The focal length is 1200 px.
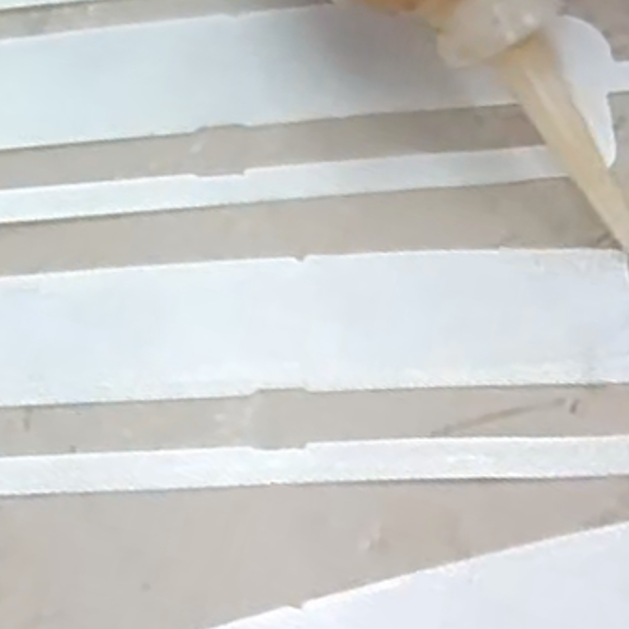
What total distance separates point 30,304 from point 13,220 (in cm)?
2.2

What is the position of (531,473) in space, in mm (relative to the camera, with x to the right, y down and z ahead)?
(48, 35, 267)

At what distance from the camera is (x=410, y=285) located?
11.07 inches

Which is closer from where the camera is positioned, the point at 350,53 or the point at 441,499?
the point at 441,499

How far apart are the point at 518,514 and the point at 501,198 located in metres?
0.07

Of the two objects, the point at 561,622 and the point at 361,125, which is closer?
the point at 561,622

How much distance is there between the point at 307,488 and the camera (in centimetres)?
26.9

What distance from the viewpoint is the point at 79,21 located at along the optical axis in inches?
12.16

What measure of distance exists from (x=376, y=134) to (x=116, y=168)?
0.213ft

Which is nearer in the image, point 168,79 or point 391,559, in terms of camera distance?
point 391,559

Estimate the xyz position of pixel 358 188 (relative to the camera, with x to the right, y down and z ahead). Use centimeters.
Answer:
(1.1, -3.0, 28.8)

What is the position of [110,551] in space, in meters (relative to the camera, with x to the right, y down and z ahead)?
(-0.045, 0.052, 0.271)

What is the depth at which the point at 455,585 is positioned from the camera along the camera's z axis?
26.2 cm

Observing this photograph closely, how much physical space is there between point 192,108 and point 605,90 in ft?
0.34

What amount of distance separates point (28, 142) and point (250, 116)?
5.6 centimetres

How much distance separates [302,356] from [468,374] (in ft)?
0.12

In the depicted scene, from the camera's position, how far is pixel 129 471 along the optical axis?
275mm

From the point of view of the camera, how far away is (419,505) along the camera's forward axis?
0.27 m

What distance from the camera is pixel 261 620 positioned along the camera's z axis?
26.3 cm

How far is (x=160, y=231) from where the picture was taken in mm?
290

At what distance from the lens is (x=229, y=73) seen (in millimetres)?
301
